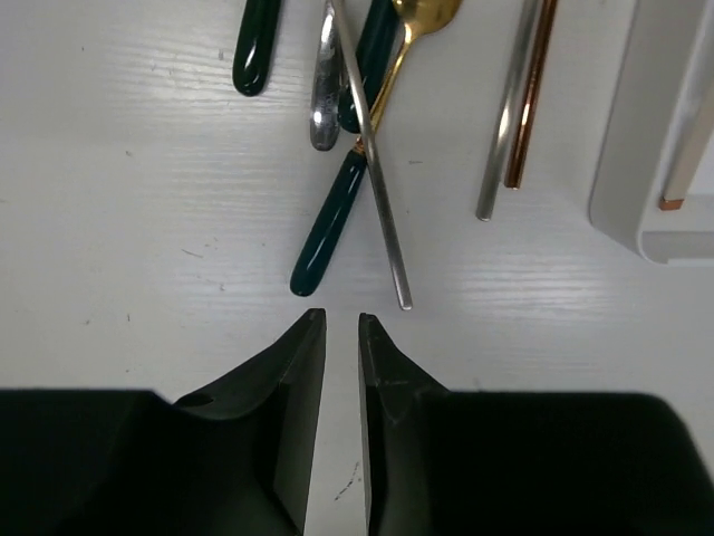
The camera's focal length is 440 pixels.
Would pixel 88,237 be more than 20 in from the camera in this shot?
No.
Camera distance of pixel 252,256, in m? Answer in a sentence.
The distance from the camera to pixel 252,256 is 0.235 m.
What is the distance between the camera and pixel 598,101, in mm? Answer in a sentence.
The range from the camera to pixel 598,101 is 213 mm.
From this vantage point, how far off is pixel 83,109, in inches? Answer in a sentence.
Pixel 83,109 is at a depth of 7.9 in.
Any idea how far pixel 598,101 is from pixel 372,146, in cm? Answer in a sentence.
The distance from pixel 598,101 to pixel 372,146 is 11.4 cm.
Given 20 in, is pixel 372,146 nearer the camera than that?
Yes.
